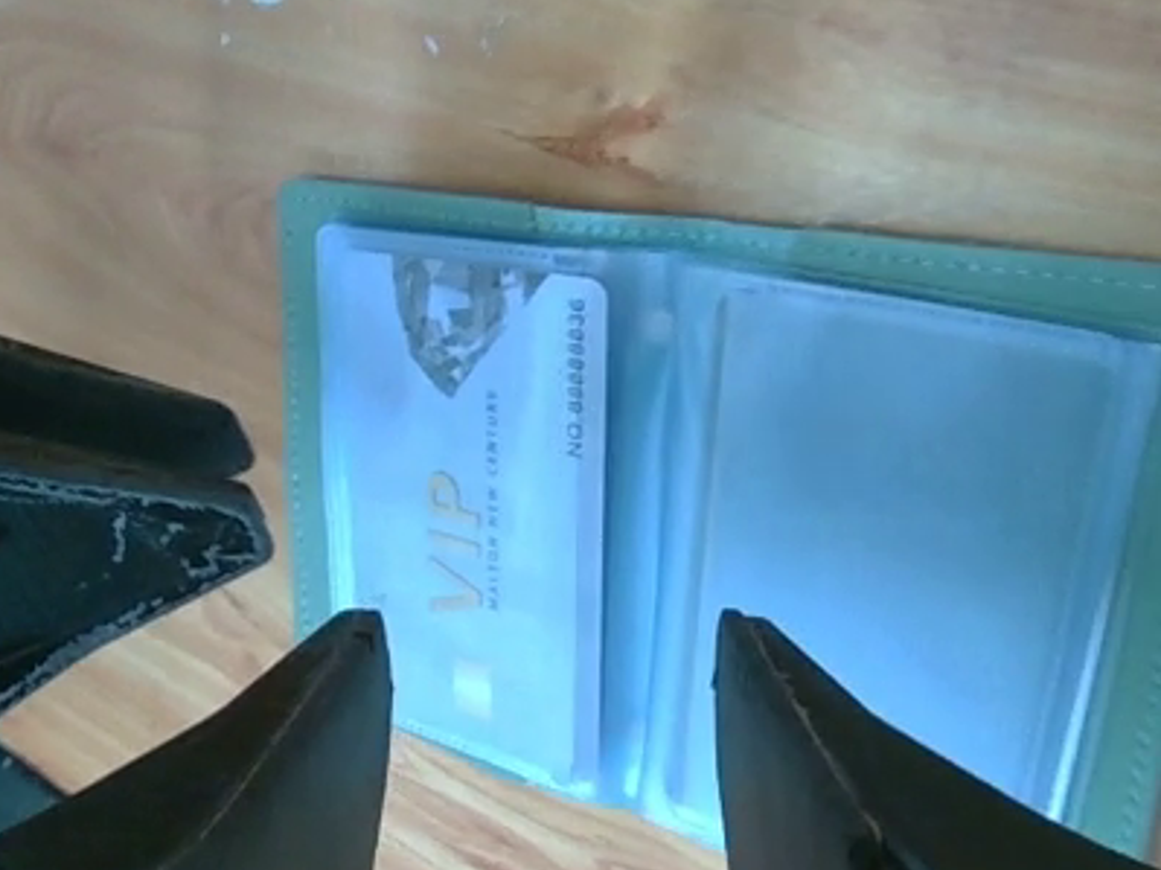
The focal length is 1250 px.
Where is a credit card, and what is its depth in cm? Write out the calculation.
Pixel: (464, 333)
Edge pixels: (454, 750), (464, 246)
Size in pixels = √((464 − 454)² + (750 − 246)²) = 504 px
Real size ≈ 9.1 cm
Depth = focal length × real size ÷ size in pixels = 1250 × 9.1 ÷ 504 = 22.6 cm
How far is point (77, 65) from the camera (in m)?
0.253
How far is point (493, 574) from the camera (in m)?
0.215
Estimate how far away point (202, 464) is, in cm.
18.3
